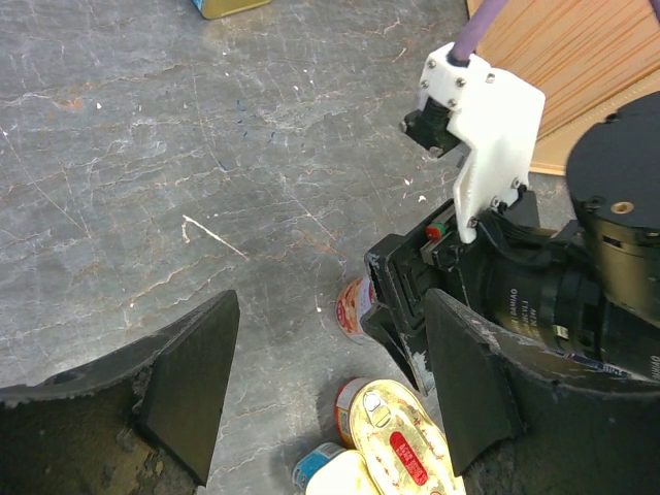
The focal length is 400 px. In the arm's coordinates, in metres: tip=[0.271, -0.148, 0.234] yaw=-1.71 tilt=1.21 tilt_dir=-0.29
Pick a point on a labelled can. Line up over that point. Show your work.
Labelled can: at (356, 299)
Going straight down, the gripper lands at: (236, 342)
Gap right in the picture ≈ 0.089 m
Gap up in the picture ≈ 0.034 m
Picture right, in the arm's axes = (cos(yaw), sin(yaw)) = (cos(-1.71), sin(-1.71)) = (-0.139, -0.990)
Picture up, in the arm's axes = (-sin(yaw), cos(yaw)) = (0.990, -0.139)
Move = gap right · picture right + gap up · picture up = 0.089 · (-0.139, -0.990) + 0.034 · (0.990, -0.139) = (0.021, -0.093) m
New position = tip + move = (0.271, -0.148) + (0.021, -0.093) = (0.292, -0.241) m
Distance to move = √(0.021² + (-0.093)²) = 0.095 m
Already lined up (within 0.02 m)? 0.095 ≥ 0.02, so no
